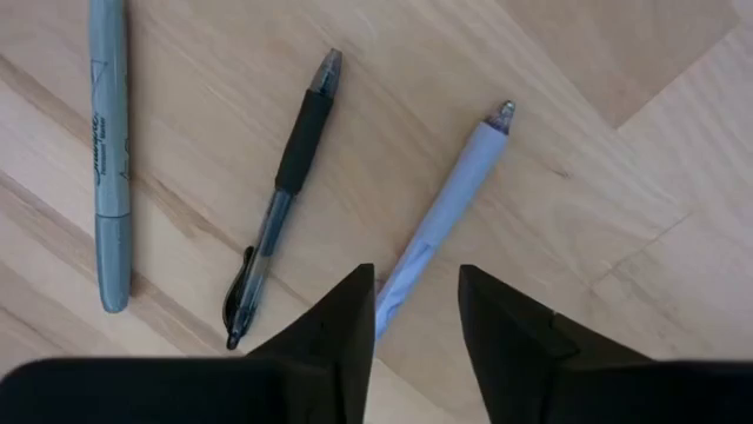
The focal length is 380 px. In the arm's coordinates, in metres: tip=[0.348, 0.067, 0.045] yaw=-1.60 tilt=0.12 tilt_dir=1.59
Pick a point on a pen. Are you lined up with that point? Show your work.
Pen: pixel (244, 293)
Spot straight below the gripper: (419, 217)
Offset right in the image: about -0.078 m
Offset up in the image: about -0.039 m
Image right, in the arm's axes = (cos(yaw), sin(yaw)) = (cos(-1.60), sin(-1.60)) = (-0.029, -1.000)
Image up, in the arm's axes = (-sin(yaw), cos(yaw)) = (1.000, -0.029)
Move = offset right * image right + offset up * image up = -0.078 * (-0.029, -1.000) + (-0.039) * (1.000, -0.029) = (-0.037, 0.079) m
Goal = tip + move = (0.348, 0.067) + (-0.037, 0.079) = (0.311, 0.146) m
Length of the move = sqrt((-0.037)^2 + 0.079^2) = 0.087 m
Lined up (within 0.02 m)? 0.087 >= 0.02, so no
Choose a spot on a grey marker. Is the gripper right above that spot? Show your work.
Grey marker: pixel (111, 283)
Spot straight below the gripper: (419, 217)
Offset right in the image: about -0.139 m
Offset up in the image: about -0.035 m
Image right, in the arm's axes = (cos(yaw), sin(yaw)) = (cos(-1.60), sin(-1.60)) = (-0.029, -1.000)
Image up, in the arm's axes = (-sin(yaw), cos(yaw)) = (1.000, -0.029)
Move = offset right * image right + offset up * image up = -0.139 * (-0.029, -1.000) + (-0.035) * (1.000, -0.029) = (-0.031, 0.140) m
Goal = tip + move = (0.348, 0.067) + (-0.031, 0.140) = (0.317, 0.207) m
Length of the move = sqrt((-0.031)^2 + 0.140^2) = 0.143 m
Lined up (within 0.02 m)? 0.143 >= 0.02, so no
